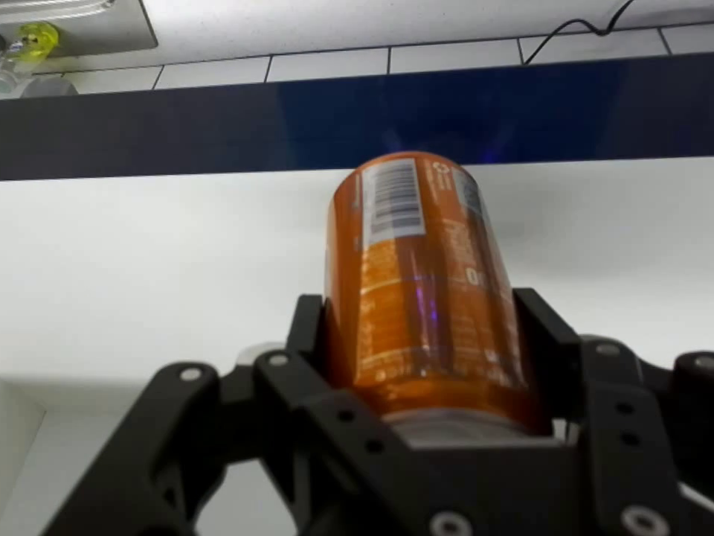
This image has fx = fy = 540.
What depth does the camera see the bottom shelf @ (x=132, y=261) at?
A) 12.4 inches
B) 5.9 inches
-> A) 12.4 inches
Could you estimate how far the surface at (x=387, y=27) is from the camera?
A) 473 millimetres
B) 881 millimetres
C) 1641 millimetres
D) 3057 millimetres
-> B) 881 millimetres
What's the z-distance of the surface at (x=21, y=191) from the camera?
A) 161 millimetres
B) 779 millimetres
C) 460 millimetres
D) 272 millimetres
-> D) 272 millimetres
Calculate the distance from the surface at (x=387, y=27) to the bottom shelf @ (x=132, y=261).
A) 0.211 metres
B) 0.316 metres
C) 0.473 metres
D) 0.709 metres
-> D) 0.709 metres
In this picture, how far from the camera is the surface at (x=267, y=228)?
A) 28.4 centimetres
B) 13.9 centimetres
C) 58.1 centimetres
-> A) 28.4 centimetres
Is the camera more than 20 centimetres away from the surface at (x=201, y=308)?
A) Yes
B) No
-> A) Yes
